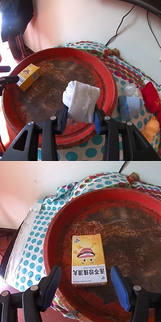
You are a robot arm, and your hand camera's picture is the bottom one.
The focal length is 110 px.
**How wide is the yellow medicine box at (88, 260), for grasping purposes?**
I'd say 49 mm.

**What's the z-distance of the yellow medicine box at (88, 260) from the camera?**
Around 156 mm.

